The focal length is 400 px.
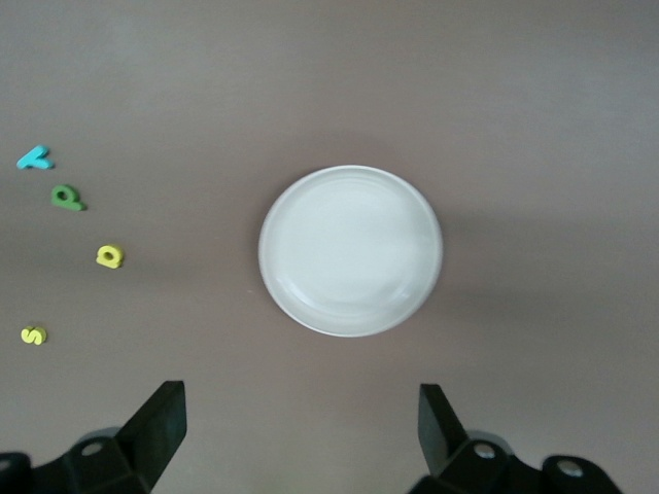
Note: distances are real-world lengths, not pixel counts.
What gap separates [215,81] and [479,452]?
1.351 ft

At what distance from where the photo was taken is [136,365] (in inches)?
19.92

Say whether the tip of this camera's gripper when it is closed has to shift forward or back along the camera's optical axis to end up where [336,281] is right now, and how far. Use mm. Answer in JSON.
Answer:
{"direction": "forward", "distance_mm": 303}

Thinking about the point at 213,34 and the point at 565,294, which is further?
the point at 565,294

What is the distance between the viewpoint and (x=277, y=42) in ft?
1.31

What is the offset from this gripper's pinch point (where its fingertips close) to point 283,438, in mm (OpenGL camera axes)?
(-55, -198, -373)

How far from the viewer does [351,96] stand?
0.41 m

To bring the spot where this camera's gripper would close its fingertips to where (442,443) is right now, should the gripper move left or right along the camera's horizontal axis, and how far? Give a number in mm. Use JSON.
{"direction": "right", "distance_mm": 43}

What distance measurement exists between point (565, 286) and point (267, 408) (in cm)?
40.4

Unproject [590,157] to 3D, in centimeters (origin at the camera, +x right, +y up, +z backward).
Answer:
(28.3, 9.9, -43.2)

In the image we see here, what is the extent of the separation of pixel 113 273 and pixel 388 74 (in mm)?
384

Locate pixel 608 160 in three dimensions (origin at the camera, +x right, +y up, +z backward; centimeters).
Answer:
(30.3, 9.7, -43.3)

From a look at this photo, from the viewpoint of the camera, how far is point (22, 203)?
44.5 cm

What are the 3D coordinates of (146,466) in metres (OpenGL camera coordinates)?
(-0.056, -0.066, -0.118)

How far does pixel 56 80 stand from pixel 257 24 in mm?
218

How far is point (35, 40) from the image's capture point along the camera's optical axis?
397 millimetres

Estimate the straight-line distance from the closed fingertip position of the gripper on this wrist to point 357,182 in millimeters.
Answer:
298

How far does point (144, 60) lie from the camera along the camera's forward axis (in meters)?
0.40

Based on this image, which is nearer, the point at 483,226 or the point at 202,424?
the point at 483,226

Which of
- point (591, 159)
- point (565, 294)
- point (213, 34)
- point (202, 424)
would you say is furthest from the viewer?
point (202, 424)

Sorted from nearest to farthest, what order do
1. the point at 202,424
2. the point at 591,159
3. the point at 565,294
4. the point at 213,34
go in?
1. the point at 213,34
2. the point at 591,159
3. the point at 565,294
4. the point at 202,424

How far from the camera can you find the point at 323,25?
0.39m

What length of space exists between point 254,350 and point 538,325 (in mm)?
352

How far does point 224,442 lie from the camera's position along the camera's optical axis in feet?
1.77

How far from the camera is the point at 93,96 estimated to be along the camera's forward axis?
0.41m

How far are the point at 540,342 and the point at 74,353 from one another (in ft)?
1.93

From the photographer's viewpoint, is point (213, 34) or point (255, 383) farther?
point (255, 383)
